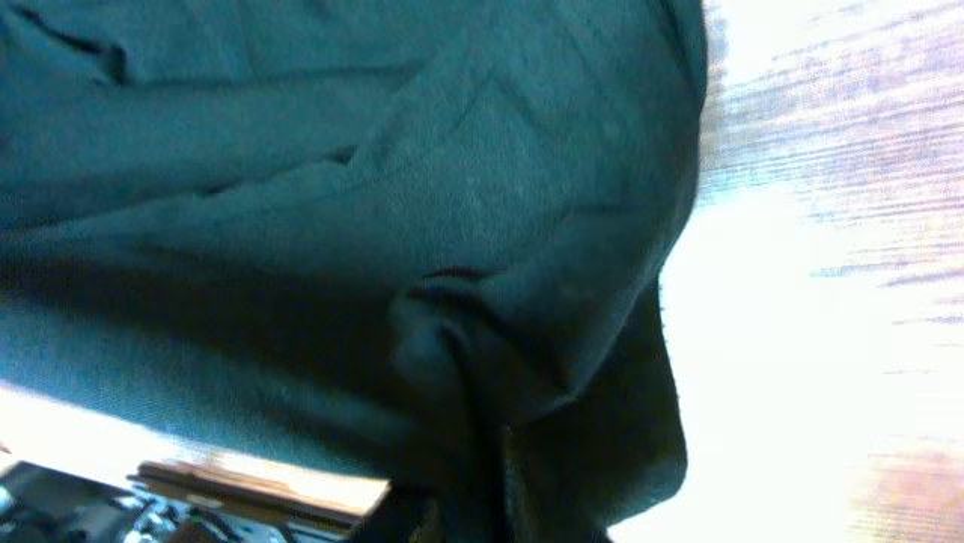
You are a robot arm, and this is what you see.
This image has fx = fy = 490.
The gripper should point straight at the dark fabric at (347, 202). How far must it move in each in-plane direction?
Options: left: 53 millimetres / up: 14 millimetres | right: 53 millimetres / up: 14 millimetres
left: 53 millimetres / up: 14 millimetres
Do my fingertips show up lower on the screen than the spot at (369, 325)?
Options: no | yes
yes
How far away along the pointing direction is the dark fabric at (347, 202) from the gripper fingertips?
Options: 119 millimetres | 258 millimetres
119 millimetres
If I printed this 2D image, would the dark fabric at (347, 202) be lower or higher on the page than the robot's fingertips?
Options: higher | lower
higher
